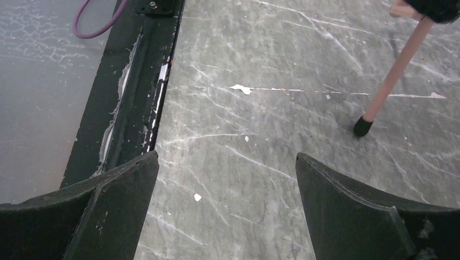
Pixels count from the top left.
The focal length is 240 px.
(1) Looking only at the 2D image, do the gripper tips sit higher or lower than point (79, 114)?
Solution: lower
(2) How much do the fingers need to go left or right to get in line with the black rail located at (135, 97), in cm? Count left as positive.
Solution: 15.2
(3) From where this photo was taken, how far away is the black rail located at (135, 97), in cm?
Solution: 37.4
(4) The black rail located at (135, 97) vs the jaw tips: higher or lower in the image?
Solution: higher
